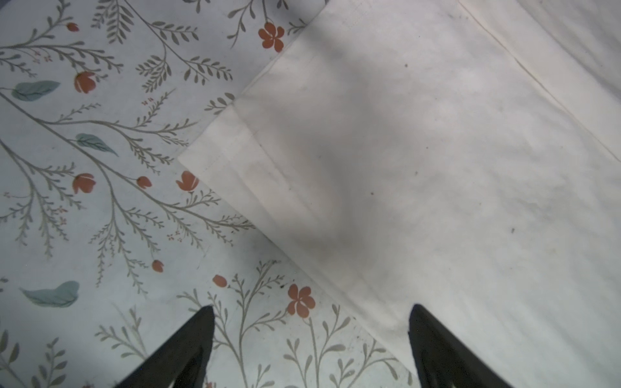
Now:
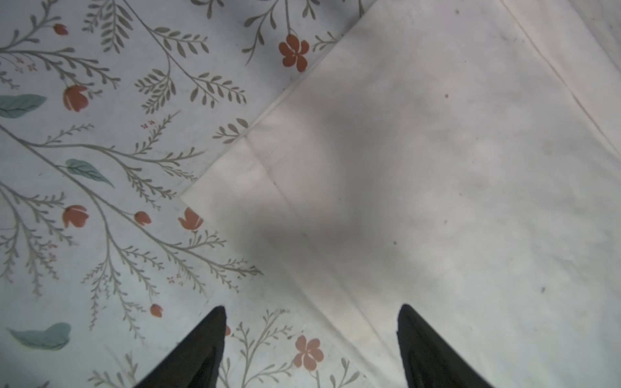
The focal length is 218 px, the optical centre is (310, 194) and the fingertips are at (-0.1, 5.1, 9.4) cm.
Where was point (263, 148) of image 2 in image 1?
[248, 114]
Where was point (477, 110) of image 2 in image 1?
[434, 76]
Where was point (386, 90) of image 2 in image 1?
[353, 62]
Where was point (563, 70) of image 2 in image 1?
[504, 39]
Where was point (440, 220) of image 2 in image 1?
[411, 172]
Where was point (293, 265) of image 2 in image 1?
[281, 218]
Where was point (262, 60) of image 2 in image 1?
[244, 44]
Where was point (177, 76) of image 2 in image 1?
[172, 60]
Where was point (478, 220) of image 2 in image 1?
[445, 170]
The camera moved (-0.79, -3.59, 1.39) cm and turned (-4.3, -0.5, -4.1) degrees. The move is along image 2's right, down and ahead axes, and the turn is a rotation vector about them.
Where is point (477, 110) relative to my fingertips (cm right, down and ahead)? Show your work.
Match in image 1: (434, 76)
Lens distortion: small
With the camera's turn undone = (434, 76) rotated by (4.3, 0.5, 4.1) degrees = (451, 63)
Disparity in y = 63 − 110 = -47 px
Pixels from centre = 63 − 194 = -131 px
Depth = (focal length × move down − pixels from centre × move ahead) / disparity = (218 × (-3.59) − (-131) × 1.39) / (-47) = (-782.62 − (-182.09)) / (-47) = -600.53 / (-47) = 12.8 cm
Right of the camera ≈ 9.8 cm
Down from the camera ≈ -4.6 cm
Offset = (right, down, depth) − fingertips = (9.8, -4.6, 12.8) − (-0.1, 5.1, 9.4) = (9.9, -9.7, 3.4) cm
Between the fingers? no
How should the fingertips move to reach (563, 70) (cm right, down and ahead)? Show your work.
Match in image 1: (504, 39)
Lens distortion: small, but non-square pixels can throw off triangulation
Estimated depth ≈ 14.3 cm
Right of the camera ≈ 16.6 cm
Down from the camera ≈ -7.6 cm
Offset = (right, down, depth) − fingertips = (16.6, -7.6, 14.3) − (-0.1, 5.1, 9.4) = (16.7, -12.7, 4.9) cm
Between the fingers? no
